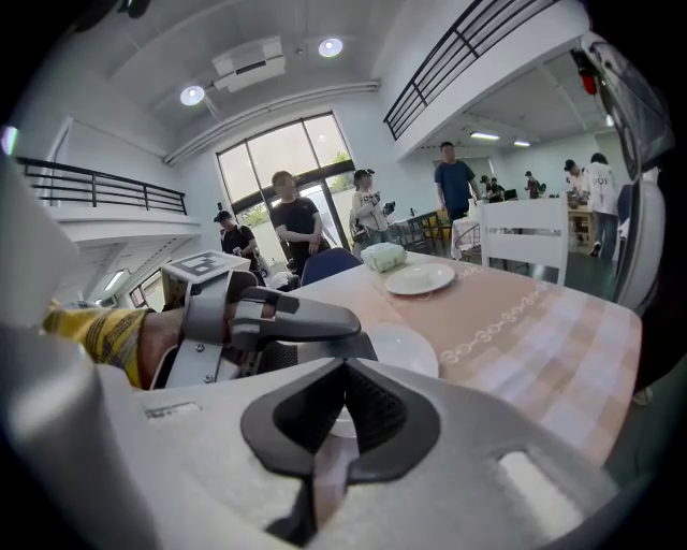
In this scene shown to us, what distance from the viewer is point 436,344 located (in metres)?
0.17

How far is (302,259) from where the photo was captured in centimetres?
149.3

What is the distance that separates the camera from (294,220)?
1410 mm

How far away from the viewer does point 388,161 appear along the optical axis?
3645mm

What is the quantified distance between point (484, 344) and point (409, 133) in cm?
451.0

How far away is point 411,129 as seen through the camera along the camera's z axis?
2.77 m

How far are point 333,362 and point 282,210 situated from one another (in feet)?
5.10

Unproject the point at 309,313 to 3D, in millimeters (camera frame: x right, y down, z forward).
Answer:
(-28, 30, 125)

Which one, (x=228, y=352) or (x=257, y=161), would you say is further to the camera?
(x=257, y=161)

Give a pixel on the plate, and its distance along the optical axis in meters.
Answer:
(414, 352), 0.159 meters

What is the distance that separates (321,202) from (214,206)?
2.83 m

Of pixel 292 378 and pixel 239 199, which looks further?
pixel 239 199

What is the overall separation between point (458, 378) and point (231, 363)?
0.19 metres

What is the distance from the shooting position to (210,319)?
9.4 cm

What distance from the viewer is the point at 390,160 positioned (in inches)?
143.34

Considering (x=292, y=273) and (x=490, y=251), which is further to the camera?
(x=292, y=273)

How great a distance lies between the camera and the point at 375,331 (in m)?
0.22

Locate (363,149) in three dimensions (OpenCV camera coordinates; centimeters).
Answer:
(47.3, -318.7, 352.5)
